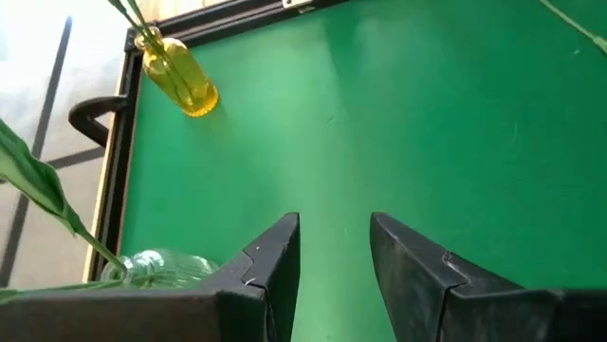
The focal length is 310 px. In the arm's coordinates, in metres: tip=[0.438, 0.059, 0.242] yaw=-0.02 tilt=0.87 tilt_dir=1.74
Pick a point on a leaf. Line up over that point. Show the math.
Leaf: at (30, 175)
Where the gripper would land: (370, 302)
Gap right in the image ~ -0.166 m
Gap up in the image ~ 0.044 m
Image right, in the arm's axes = (cos(yaw), sin(yaw)) = (cos(-0.02), sin(-0.02)) = (1.000, -0.020)
Image up, in the arm's axes = (-sin(yaw), cos(yaw)) = (0.020, 1.000)
Move = gap right * image right + gap up * image up = -0.166 * (1.000, -0.020) + 0.044 * (0.020, 1.000) = (-0.165, 0.047) m
Target = tip + move = (0.438, 0.059) + (-0.165, 0.047) = (0.273, 0.106) m
Length of the move = sqrt((-0.165)**2 + 0.047**2) = 0.172 m
Lined up to begin with (within 0.02 m)? 0.172 >= 0.02, so no
